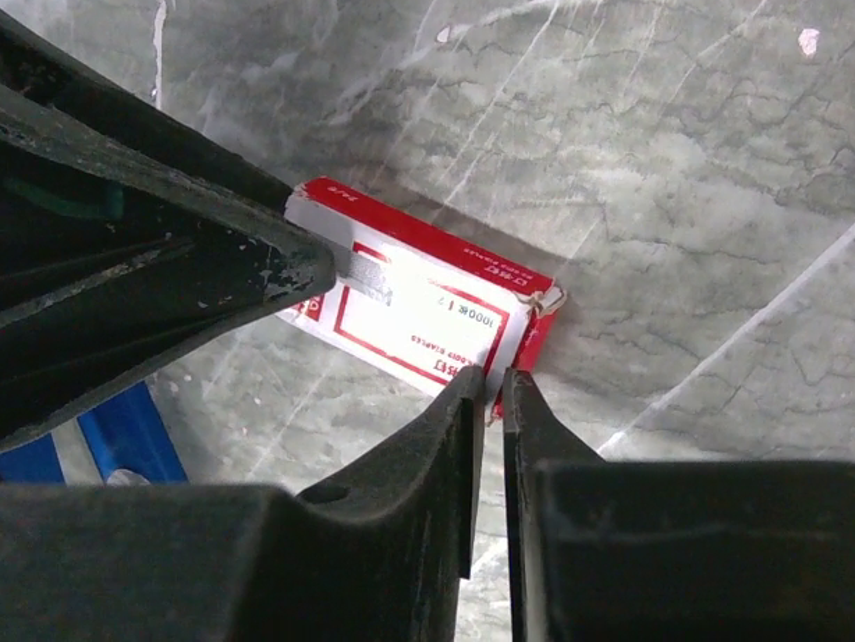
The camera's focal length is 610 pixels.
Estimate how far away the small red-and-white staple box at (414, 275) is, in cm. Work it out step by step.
Real size: about 4.0 cm
Edges: (374, 365), (436, 227)
Size in the image = sqrt((436 - 374)^2 + (365 - 227)^2) = 151 px
Depth = focal length * real size / size in the image = 610 * 4.0 / 151 = 16.2 cm
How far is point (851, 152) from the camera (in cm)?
12.2
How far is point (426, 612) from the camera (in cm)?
6.1
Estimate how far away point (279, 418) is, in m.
0.20
